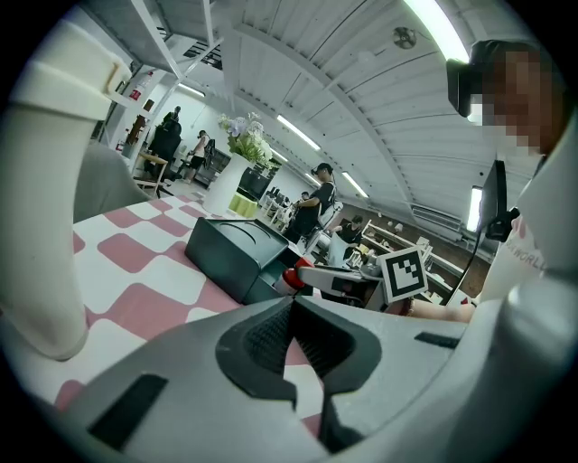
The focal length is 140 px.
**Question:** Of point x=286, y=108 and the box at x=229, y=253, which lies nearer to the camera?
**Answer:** the box at x=229, y=253

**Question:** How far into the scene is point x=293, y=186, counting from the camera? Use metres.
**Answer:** 4.539 m

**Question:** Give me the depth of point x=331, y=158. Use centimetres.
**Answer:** 390.0 cm

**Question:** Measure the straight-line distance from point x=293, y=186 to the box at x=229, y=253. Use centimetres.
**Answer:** 458.9 cm

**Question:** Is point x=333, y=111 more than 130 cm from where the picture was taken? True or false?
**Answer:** true

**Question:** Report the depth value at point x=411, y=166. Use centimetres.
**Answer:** 205.7 cm

